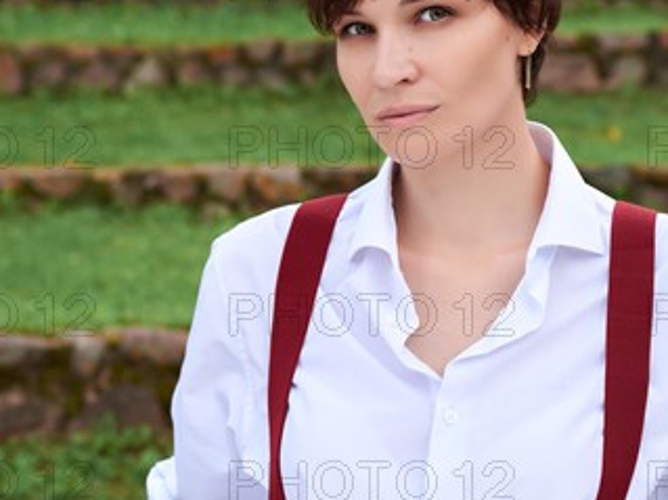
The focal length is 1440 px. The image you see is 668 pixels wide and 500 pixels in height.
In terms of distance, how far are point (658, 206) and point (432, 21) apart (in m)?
5.51

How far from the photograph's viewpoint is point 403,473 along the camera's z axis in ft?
5.25

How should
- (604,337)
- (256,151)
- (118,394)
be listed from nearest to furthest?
(604,337) → (118,394) → (256,151)

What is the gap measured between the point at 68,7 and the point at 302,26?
2150 mm

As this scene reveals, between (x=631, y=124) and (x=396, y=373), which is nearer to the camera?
(x=396, y=373)

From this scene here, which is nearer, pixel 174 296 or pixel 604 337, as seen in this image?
pixel 604 337

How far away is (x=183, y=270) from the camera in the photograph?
612 cm

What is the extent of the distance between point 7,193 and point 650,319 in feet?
20.2

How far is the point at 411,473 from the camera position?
5.23 ft

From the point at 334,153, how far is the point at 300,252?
231 inches

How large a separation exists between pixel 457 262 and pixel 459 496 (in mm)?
331

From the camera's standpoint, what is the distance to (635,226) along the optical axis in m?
1.63

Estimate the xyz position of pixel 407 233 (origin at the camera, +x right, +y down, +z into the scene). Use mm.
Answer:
(92, -21, 1803)

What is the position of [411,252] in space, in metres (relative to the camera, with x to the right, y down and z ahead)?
(0.10, 0.00, 1.79)

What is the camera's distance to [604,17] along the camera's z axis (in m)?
9.73

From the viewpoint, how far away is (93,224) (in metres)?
6.96

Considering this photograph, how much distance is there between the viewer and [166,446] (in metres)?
5.06

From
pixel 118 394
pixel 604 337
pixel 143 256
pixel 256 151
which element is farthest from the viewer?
pixel 256 151

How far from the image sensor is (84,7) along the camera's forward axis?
10963mm

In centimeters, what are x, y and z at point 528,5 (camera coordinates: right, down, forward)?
(23, -29, 167)

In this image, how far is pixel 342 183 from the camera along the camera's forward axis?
691 centimetres

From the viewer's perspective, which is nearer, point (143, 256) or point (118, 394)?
point (118, 394)

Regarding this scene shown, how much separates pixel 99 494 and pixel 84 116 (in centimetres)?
459
